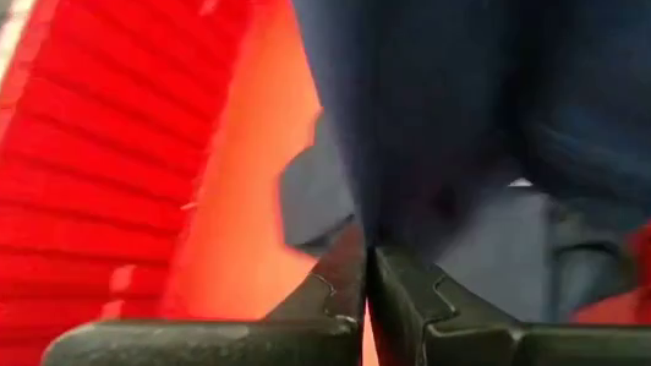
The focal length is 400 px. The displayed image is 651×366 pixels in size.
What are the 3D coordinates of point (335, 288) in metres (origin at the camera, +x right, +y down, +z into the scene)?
(0.002, 0.018, 0.069)

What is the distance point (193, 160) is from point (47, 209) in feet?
0.465

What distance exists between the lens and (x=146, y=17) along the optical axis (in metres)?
0.346

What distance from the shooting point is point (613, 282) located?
0.750ft

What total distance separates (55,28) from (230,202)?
0.664ft

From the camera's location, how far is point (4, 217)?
0.274 meters

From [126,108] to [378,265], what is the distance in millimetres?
325

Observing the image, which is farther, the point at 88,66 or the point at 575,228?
the point at 88,66

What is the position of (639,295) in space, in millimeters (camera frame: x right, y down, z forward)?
(179, 64, 223)

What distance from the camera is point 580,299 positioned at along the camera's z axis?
23.4cm

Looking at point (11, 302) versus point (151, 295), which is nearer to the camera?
point (11, 302)

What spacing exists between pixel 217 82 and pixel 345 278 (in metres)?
0.394

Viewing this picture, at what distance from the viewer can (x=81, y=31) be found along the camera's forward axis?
30.1 centimetres

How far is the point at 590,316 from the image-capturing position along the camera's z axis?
0.765 ft

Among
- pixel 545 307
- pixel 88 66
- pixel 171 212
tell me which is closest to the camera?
pixel 545 307

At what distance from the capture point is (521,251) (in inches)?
9.86

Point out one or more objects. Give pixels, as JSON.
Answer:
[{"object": "navy shorts", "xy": [388, 212]}]

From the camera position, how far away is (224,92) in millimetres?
436
